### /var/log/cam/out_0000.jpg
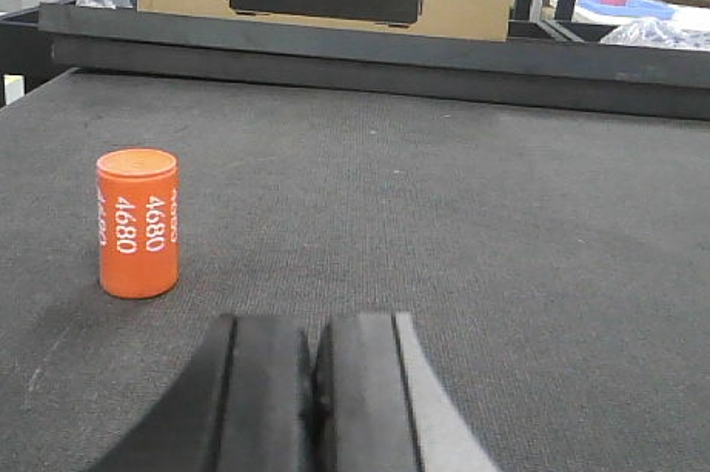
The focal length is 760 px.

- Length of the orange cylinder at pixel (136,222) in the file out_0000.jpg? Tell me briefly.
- 0.085 metres.
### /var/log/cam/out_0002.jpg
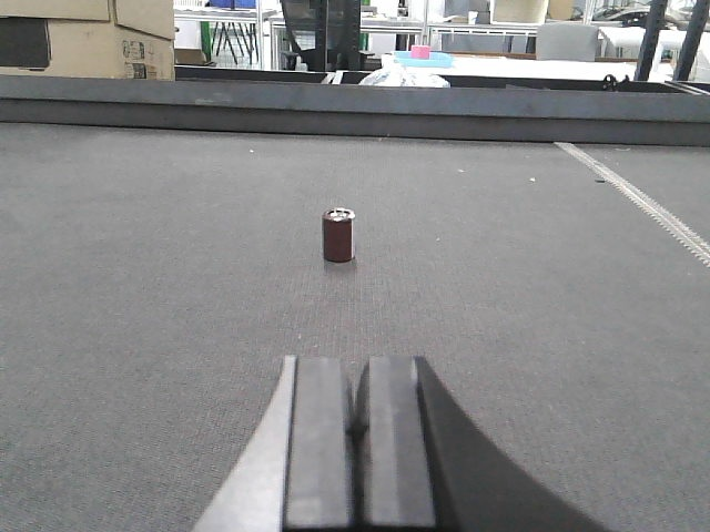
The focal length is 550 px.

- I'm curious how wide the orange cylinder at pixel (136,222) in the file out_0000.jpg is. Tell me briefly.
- Somewhere near 0.043 metres.
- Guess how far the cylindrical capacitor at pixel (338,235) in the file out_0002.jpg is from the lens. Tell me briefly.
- Estimated at 0.497 metres.
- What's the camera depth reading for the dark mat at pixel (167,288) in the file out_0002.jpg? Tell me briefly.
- The depth is 0.442 metres.
